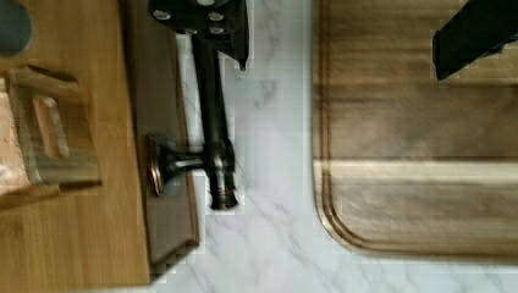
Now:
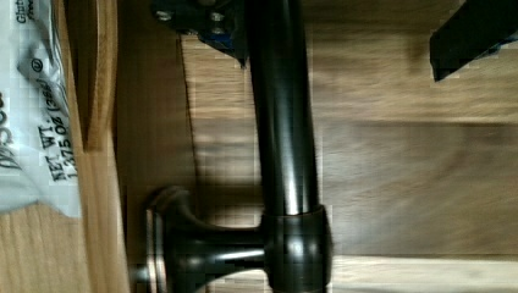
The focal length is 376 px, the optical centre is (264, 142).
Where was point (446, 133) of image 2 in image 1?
[502, 89]
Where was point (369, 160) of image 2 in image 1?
[457, 106]
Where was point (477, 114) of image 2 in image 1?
out of view
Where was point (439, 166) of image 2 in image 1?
[498, 108]
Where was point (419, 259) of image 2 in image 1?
[489, 163]
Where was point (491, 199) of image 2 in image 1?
out of view
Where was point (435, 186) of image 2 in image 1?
[497, 120]
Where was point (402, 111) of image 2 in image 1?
[475, 77]
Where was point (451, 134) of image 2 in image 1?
[504, 90]
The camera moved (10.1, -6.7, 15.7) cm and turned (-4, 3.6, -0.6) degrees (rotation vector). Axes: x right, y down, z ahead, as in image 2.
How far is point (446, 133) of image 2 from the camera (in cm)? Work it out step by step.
In image 1: (502, 89)
Lens distortion: small
Corrected for the turn = (502, 89) rotated by (4, -3.6, 0.6) degrees = (473, 67)
Parallax in y = 67 - 133 = -66 px
Pixels from centre = 67 - 142 = -75 px
Depth = (focal length * move down - pixels from centre * move ahead) / parallax = (376 * (-6.7) - (-75) * 15.7) / (-66) = (-2519.2 - (-1177.5)) / (-66) = -1341.7 / (-66) = 20.3 cm
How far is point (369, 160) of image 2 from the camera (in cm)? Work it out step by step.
In image 1: (457, 106)
Lens distortion: small
Corrected for the turn = (457, 106) rotated by (4, -3.6, 0.6) degrees = (430, 83)
Parallax in y = 83 - 160 = -77 px
Pixels from centre = 83 - 142 = -59 px
Depth = (focal length * move down - pixels from centre * move ahead) / parallax = (376 * (-6.7) - (-59) * 15.7) / (-77) = (-2519.2 - (-926.3)) / (-77) = -1592.9 / (-77) = 20.7 cm
